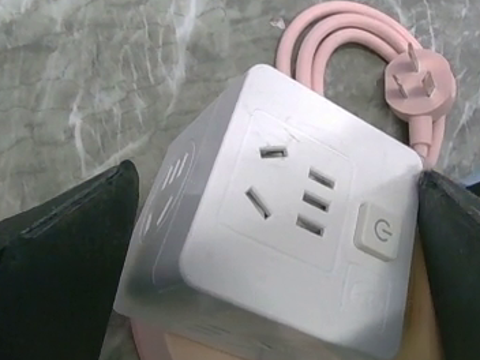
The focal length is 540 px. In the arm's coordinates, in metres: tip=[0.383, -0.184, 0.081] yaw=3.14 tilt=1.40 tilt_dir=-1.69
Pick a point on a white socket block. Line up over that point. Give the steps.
White socket block: pixel (273, 246)
Where the gripper would land: (275, 180)
Error right in the image ≈ -0.012 m
Error up in the image ≈ -0.024 m
Image right, in the arm's axes = (cos(yaw), sin(yaw)) = (cos(3.14), sin(3.14)) = (-1.000, 0.002)
Image up, in the arm's axes = (-sin(yaw), cos(yaw)) = (-0.002, -1.000)
Move = error right × image right + error up × image up = -0.012 × (-1.000, 0.002) + (-0.024) × (-0.002, -1.000) = (0.012, 0.024) m
New position = tip + move = (0.383, -0.184) + (0.012, 0.024) = (0.395, -0.160) m
Distance to move = √(0.012² + 0.024²) = 0.027 m
Already lined up (within 0.02 m)? 0.027 ≥ 0.02, so no
